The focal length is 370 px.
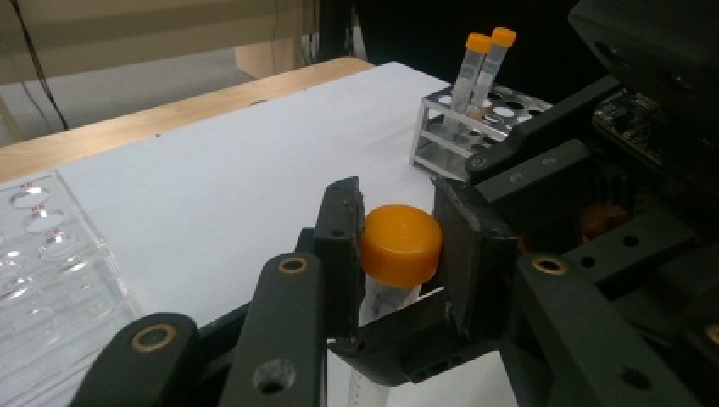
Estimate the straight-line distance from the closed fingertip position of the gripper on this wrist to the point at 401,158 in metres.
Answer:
0.28

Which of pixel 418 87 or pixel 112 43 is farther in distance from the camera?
pixel 112 43

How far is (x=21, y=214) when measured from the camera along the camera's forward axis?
0.609ft

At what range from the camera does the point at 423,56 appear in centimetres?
126.3

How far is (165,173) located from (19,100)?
1.36m

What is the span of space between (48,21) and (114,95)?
76.7 centimetres

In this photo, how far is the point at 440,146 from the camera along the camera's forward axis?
0.37 metres

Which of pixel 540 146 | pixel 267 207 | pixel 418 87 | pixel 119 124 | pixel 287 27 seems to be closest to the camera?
pixel 540 146

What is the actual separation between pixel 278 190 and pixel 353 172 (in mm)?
77

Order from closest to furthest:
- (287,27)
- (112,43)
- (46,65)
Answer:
(46,65) → (112,43) → (287,27)

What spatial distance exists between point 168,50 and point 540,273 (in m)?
1.65

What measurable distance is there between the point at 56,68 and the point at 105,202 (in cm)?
127.7

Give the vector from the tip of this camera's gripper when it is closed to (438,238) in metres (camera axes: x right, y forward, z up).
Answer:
(0.011, -0.020, -0.001)

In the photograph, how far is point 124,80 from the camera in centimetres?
198.7

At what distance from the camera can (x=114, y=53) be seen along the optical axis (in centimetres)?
128.7

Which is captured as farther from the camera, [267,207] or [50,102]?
[50,102]

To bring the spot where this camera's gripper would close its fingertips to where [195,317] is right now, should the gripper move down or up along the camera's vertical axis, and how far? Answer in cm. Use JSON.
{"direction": "down", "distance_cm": 6.4}

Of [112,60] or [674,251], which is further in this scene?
[112,60]

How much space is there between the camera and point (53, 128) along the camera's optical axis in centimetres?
130.6

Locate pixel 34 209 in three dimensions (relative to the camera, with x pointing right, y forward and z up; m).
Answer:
(-0.168, 0.189, -0.003)

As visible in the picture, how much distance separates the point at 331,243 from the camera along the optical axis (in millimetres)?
77

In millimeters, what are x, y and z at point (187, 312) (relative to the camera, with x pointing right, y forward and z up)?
(-108, 230, -68)

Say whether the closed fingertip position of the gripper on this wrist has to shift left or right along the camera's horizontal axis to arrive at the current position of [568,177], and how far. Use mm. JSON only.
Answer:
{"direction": "right", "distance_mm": 53}

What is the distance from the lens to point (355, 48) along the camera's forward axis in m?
1.54

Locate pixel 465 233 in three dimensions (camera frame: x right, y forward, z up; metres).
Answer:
(0.023, 0.079, -0.006)

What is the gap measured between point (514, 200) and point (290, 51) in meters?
1.83

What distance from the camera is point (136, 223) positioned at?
0.28 meters
